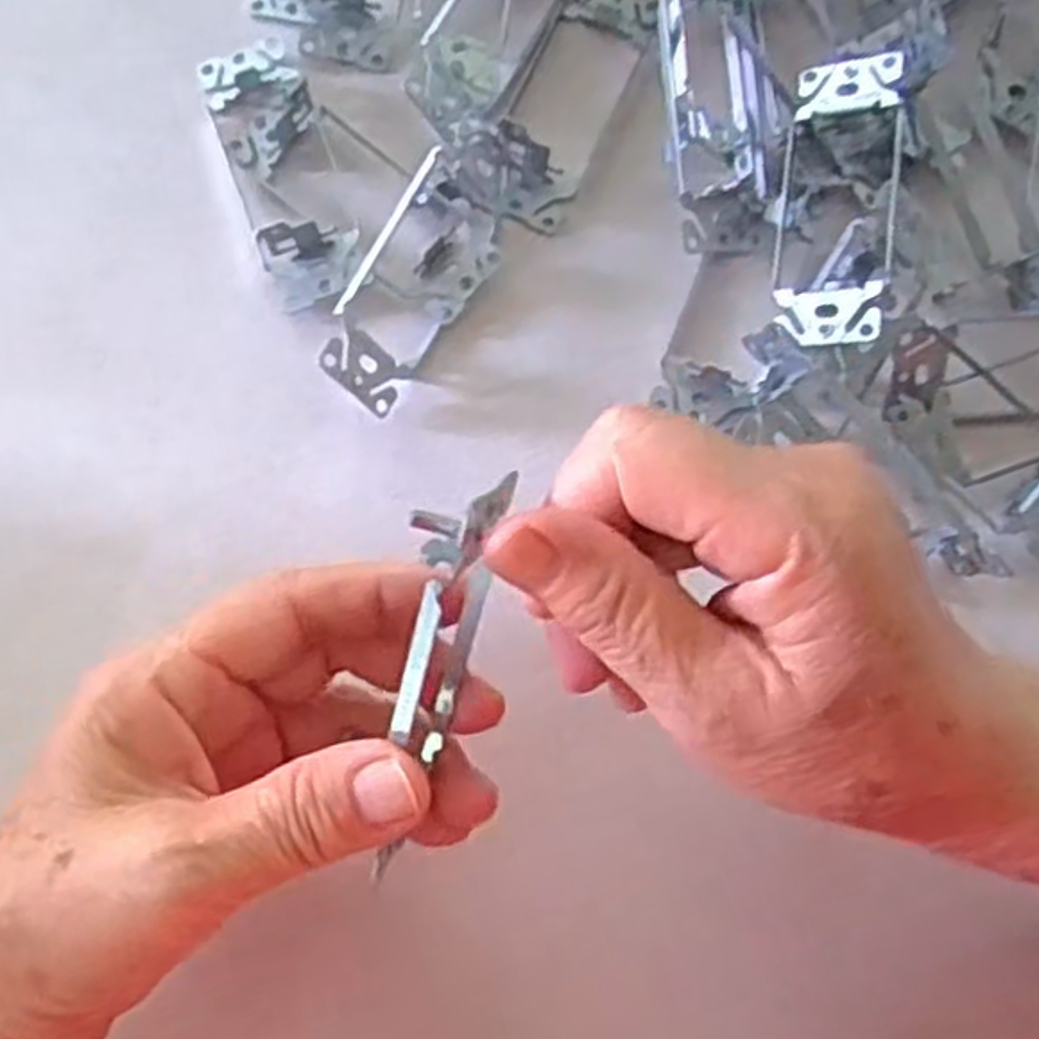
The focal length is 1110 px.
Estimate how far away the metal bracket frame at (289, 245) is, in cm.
38.9
